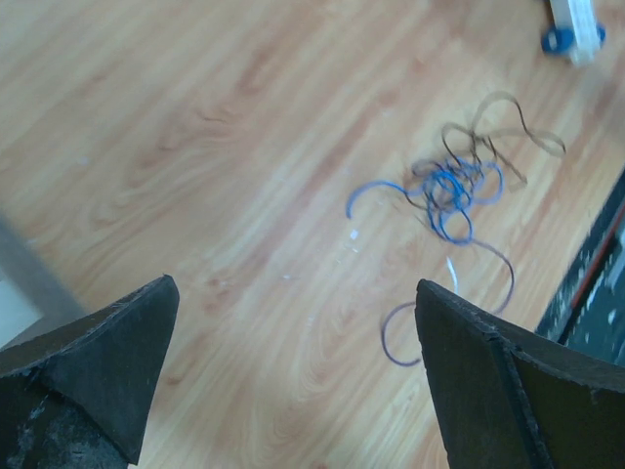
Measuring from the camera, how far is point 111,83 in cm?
30.9

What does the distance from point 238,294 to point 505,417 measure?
261 mm

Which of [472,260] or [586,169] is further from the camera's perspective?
[586,169]

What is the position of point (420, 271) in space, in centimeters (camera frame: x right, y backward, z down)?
(9.7, -38.7, 3.3)

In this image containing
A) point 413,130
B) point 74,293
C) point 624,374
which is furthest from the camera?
point 413,130

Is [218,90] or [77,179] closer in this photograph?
[77,179]

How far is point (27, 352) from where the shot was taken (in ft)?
0.262

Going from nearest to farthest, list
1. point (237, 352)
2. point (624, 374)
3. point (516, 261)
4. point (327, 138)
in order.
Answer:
point (624, 374)
point (237, 352)
point (327, 138)
point (516, 261)

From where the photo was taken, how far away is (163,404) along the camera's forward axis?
0.996ft

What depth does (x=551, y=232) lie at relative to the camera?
444 millimetres

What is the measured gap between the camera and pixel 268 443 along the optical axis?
1.074 ft

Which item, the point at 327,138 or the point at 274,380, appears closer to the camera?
the point at 274,380

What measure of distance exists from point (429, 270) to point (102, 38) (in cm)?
32.9

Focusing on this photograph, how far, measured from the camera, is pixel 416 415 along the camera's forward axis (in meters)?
0.374

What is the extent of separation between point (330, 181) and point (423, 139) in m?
0.105

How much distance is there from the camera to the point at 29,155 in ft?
0.940

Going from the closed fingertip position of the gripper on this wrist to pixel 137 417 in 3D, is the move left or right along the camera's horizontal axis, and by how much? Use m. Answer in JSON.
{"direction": "left", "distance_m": 0.041}

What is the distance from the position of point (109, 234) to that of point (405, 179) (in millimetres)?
253

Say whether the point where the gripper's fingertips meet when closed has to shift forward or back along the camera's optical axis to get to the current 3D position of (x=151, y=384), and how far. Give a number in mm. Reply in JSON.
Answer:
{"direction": "back", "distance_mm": 27}

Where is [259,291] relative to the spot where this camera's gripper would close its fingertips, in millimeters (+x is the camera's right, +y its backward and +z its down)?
(-36, -186, 27)

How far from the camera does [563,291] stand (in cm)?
44.4

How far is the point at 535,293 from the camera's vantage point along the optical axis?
1.413ft

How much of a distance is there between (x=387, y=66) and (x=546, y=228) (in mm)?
233

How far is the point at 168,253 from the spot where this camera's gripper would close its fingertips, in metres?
0.193

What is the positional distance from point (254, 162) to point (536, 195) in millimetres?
296

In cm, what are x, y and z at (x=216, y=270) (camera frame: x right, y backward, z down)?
(-7.5, -32.5, 2.8)

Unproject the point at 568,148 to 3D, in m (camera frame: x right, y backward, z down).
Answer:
(0.276, -0.462, -0.093)
